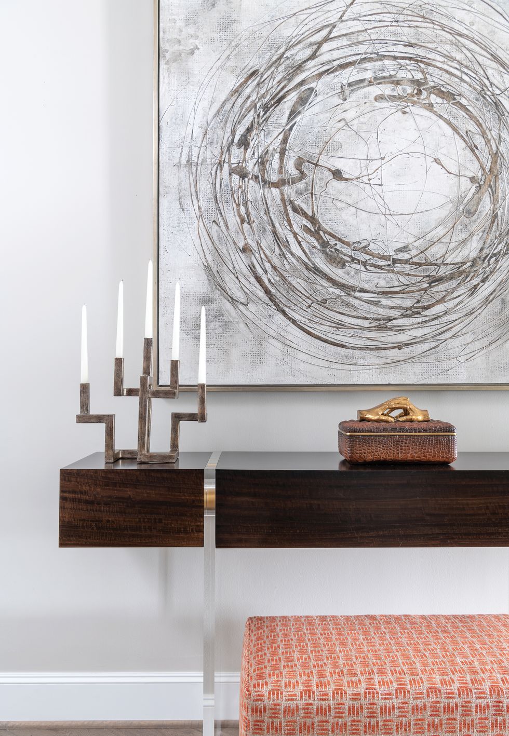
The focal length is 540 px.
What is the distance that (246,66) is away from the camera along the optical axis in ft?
4.82

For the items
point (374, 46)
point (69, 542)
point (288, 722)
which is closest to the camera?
point (288, 722)

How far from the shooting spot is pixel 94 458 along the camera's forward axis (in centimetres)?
128

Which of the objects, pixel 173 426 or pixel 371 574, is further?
pixel 371 574

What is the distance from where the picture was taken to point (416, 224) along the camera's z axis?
1.49 m

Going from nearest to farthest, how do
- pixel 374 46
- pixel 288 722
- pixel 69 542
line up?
pixel 288 722 < pixel 69 542 < pixel 374 46

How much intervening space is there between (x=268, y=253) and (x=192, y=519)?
734 millimetres

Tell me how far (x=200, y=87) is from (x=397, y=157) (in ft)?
1.86

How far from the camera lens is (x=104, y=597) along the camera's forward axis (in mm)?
1523

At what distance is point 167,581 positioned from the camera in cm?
152

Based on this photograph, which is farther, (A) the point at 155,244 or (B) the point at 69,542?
(A) the point at 155,244

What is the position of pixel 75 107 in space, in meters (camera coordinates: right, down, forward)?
(-0.50, -0.72, 1.51)

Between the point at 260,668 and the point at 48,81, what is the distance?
1555mm

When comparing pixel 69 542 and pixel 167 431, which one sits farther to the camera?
pixel 167 431

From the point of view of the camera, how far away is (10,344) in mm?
1530

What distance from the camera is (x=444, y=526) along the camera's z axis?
1116mm

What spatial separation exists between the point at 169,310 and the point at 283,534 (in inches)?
27.0

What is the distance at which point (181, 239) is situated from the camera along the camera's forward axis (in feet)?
4.85

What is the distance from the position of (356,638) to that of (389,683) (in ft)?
0.47

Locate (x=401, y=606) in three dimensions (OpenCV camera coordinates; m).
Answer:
(0.41, 0.67, 1.53)

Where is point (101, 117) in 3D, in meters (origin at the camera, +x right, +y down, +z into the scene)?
(-0.43, -0.70, 1.51)

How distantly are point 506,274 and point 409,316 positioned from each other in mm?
293

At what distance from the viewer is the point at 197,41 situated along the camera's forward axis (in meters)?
1.47
